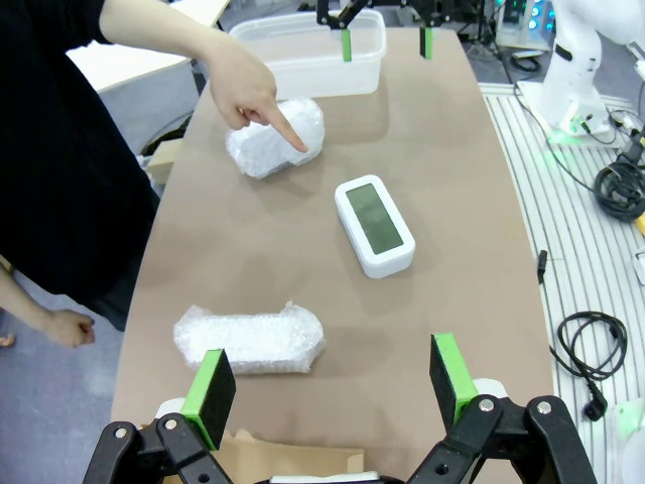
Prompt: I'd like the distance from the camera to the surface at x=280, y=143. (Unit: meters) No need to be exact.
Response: About 0.55m.

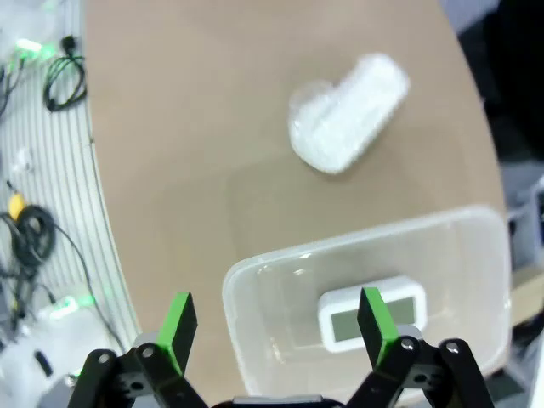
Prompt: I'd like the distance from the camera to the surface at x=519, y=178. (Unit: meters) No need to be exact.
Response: About 1.20m.

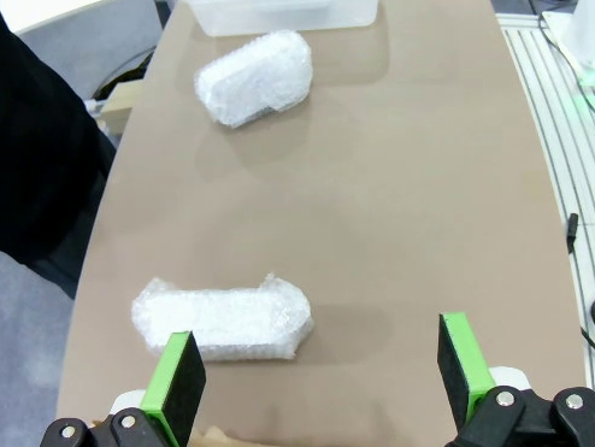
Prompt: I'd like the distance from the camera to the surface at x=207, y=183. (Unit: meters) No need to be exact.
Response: About 0.56m.

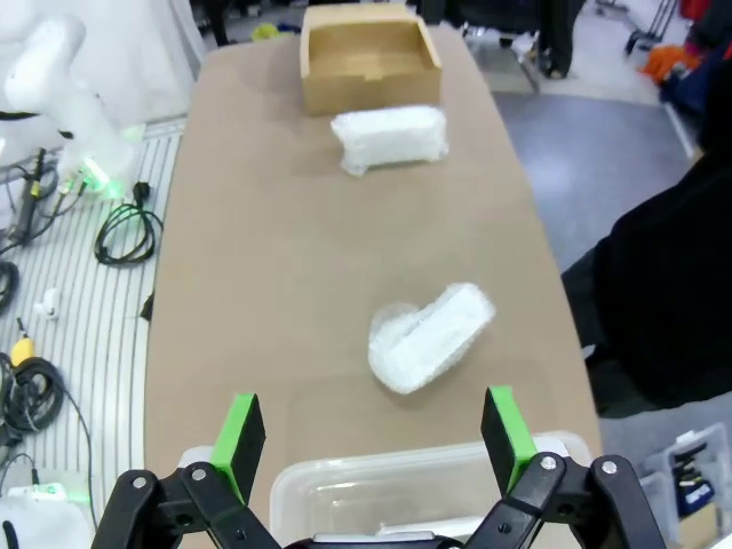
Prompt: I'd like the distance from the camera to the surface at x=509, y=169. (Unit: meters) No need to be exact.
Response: About 0.66m.

